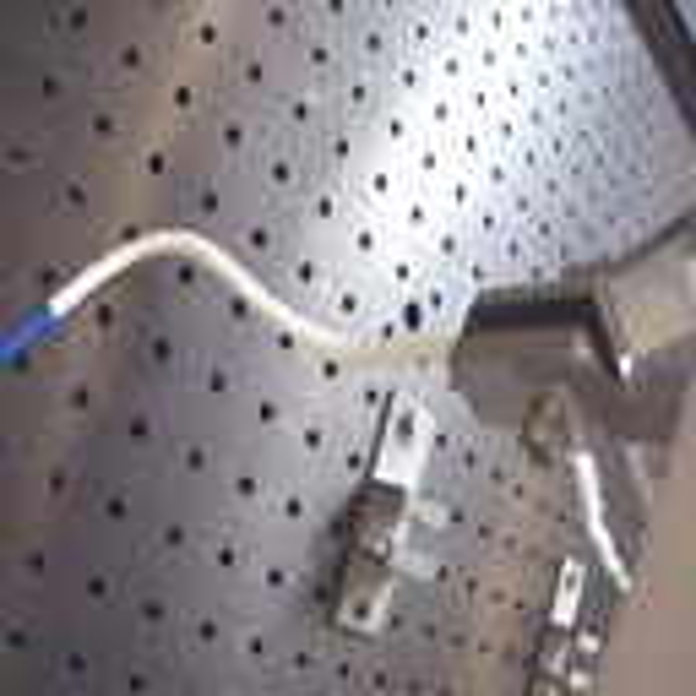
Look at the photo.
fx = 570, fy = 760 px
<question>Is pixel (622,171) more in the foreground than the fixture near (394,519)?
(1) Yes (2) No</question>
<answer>(2)</answer>
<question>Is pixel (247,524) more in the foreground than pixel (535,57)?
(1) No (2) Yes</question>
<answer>(2)</answer>
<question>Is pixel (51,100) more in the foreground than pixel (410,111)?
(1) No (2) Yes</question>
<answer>(2)</answer>
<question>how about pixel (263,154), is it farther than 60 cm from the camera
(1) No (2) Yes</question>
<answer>(1)</answer>
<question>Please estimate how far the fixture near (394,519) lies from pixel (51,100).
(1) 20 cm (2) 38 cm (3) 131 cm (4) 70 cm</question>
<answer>(1)</answer>
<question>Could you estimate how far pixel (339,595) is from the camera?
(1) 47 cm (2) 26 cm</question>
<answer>(2)</answer>
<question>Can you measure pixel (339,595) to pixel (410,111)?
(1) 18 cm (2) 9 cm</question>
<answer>(1)</answer>
